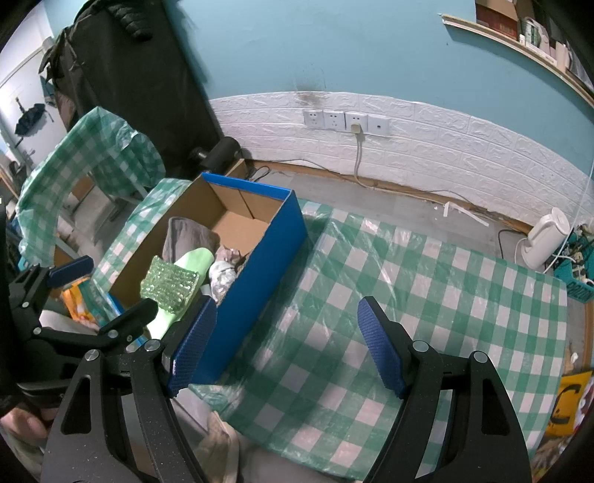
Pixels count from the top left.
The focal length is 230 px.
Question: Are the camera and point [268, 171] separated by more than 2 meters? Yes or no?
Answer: No

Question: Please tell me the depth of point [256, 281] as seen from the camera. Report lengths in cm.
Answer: 30.2 centimeters

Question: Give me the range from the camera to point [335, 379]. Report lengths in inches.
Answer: 10.5 inches

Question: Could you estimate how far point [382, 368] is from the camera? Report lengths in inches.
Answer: 3.1 inches

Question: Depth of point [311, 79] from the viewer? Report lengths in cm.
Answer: 66.2 centimeters

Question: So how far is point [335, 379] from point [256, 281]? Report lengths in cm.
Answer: 17.7 centimeters

